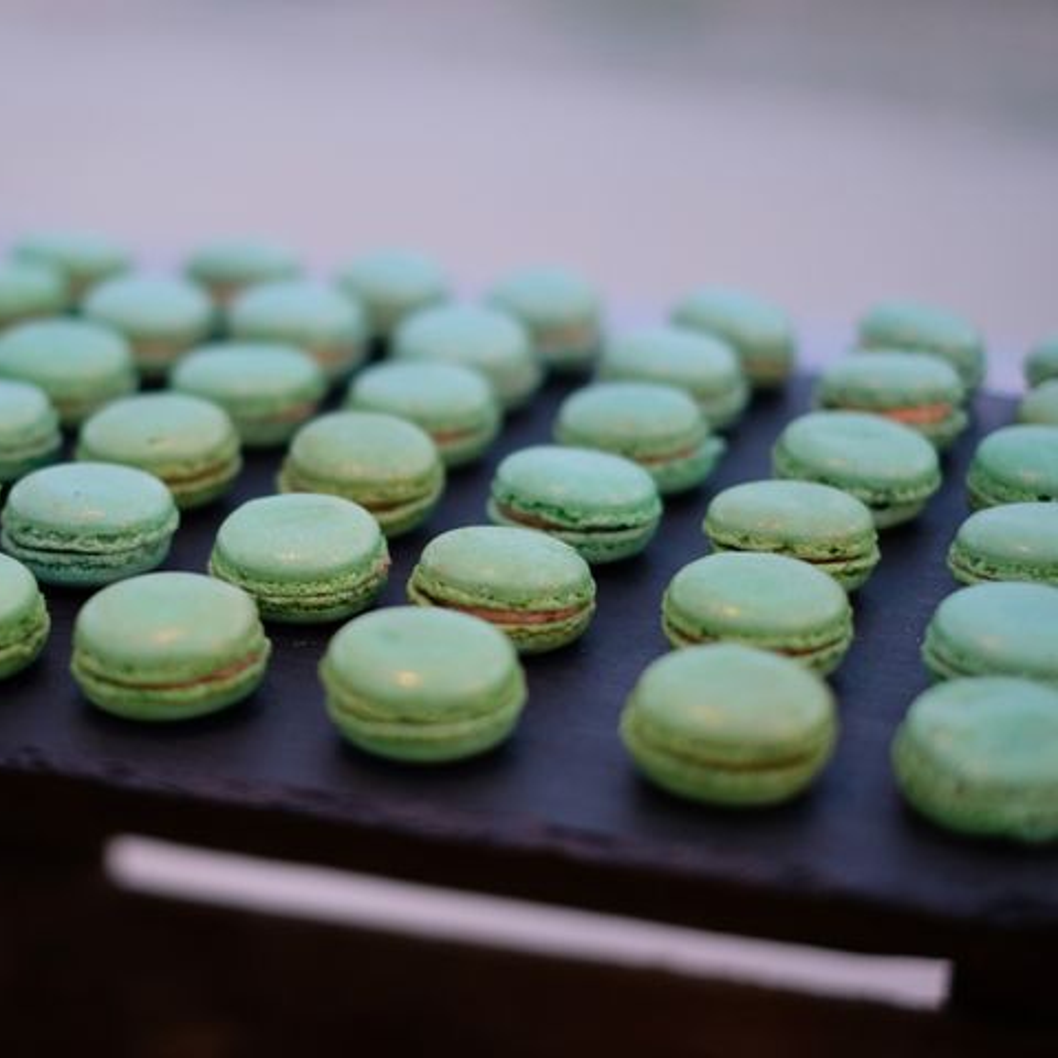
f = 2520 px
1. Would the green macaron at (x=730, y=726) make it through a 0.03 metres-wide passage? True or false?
false
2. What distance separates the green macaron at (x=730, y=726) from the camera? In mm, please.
550 millimetres
